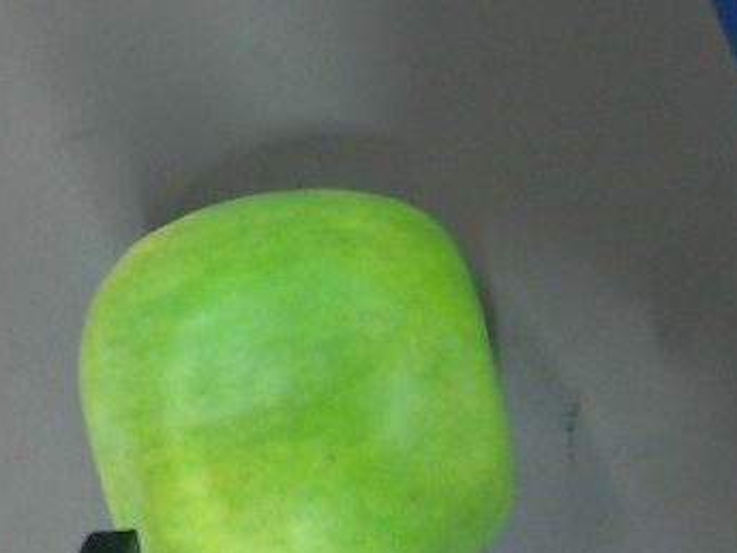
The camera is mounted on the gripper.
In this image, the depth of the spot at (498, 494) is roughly 17 centimetres.
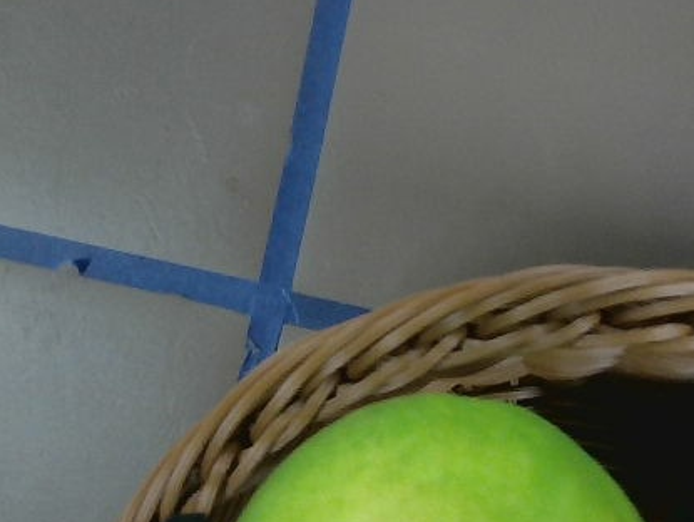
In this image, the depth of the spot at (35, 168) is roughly 23 centimetres.
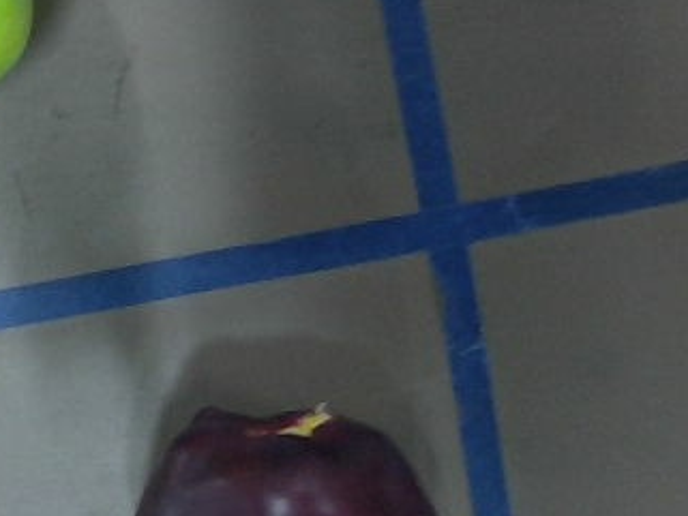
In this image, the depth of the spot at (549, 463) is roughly 26 centimetres.
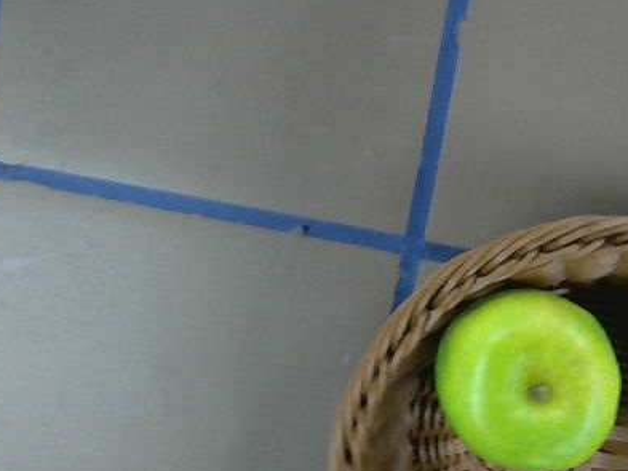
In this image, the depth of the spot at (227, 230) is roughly 40 centimetres.
